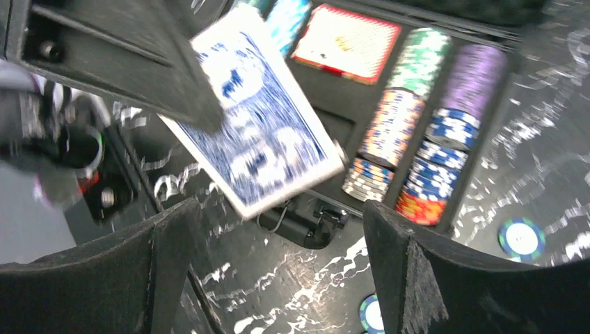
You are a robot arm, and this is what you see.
How far forward is the blue card deck at <271, 156>, measured from the fingertips along where the gripper points? Give it in inches.

approx. 1.0 inches

